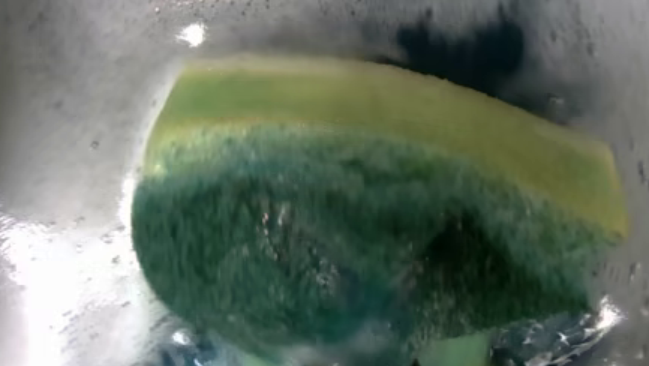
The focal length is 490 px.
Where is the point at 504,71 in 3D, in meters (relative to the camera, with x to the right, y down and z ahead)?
(0.032, -0.020, 0.086)

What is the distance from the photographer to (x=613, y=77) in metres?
0.09

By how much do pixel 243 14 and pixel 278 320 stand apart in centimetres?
5.3

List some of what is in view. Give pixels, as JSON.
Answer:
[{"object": "green-and-yellow scouring sponge", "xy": [364, 239]}]

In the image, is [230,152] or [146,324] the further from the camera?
[146,324]

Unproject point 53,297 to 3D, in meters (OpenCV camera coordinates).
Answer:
(-0.056, 0.024, 0.105)

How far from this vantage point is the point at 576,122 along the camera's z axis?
0.287 ft

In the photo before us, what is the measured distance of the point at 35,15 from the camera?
8.9 centimetres

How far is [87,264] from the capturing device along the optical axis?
0.336 feet

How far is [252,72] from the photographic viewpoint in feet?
0.28

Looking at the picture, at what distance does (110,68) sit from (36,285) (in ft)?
0.16

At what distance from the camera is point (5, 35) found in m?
0.09

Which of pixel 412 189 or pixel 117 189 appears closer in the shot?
pixel 412 189

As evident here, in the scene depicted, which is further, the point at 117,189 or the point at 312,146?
the point at 117,189

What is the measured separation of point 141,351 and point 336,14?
0.08m

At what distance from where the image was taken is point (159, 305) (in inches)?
4.09

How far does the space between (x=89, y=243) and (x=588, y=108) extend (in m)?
0.10

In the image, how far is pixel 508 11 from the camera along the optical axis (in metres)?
0.08
